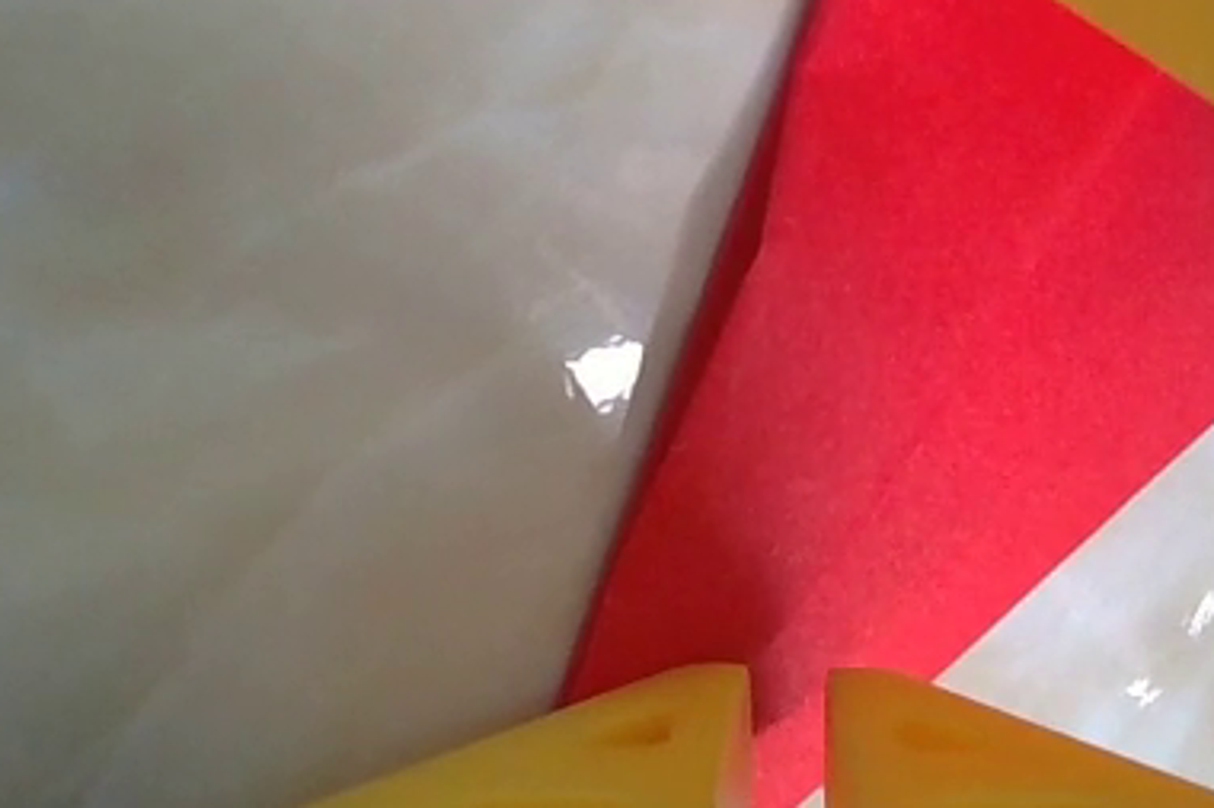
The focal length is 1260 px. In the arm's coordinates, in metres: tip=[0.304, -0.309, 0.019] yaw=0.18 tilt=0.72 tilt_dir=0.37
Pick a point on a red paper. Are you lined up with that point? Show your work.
Red paper: pixel (956, 324)
Going straight down, the gripper lands at: (757, 706)
Error right in the image ~ 0.019 m
Error up in the image ~ 0.027 m
Image right, in the arm's axes = (cos(yaw), sin(yaw)) = (cos(0.18), sin(0.18)) = (0.984, 0.179)
Image up, in the arm's axes = (-sin(yaw), cos(yaw)) = (-0.179, 0.984)
Move = error right * image right + error up * image up = 0.019 * (0.984, 0.179) + 0.027 * (-0.179, 0.984) = (0.014, 0.030) m
New position = tip + move = (0.304, -0.309) + (0.014, 0.030) = (0.318, -0.279) m
Distance to move = sqrt(0.014**2 + 0.030**2) = 0.033 m
Lined up (within 0.02 m)? 0.033 >= 0.02, so no
